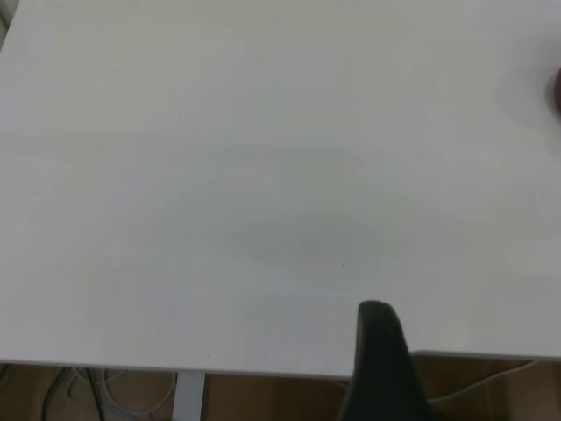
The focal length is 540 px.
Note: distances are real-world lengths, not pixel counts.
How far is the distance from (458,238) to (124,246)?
0.308 meters

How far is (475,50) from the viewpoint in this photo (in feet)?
1.954

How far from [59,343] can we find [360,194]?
30.1 centimetres

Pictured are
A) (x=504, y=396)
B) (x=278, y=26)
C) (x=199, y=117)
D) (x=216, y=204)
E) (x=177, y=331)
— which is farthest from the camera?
(x=504, y=396)

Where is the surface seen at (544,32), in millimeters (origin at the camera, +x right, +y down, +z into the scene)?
(288, -206, 605)

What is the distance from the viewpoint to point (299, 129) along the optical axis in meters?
0.553

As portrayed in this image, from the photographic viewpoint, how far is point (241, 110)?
0.564 meters

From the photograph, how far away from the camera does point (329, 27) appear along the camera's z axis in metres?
0.612

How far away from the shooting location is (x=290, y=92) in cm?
57.4

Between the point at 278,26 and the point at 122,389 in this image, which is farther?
the point at 122,389

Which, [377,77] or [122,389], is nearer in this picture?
[377,77]

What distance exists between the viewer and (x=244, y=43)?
0.604 m

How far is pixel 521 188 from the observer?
0.520 metres

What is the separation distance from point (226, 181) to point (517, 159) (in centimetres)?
28.8

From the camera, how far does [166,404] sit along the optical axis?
1.306 m

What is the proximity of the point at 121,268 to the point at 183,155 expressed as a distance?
0.423ft

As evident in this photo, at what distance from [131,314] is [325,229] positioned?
19.0 centimetres

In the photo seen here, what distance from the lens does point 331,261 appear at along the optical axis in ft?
1.605

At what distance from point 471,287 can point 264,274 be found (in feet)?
0.602

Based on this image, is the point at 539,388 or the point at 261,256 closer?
the point at 261,256

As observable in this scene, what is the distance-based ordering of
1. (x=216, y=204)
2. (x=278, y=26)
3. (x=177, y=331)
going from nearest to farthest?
1. (x=177, y=331)
2. (x=216, y=204)
3. (x=278, y=26)

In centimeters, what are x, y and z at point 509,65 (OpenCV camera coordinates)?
(24.1, -16.4, 58.6)

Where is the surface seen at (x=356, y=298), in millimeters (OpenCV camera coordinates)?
(62, 72, 473)
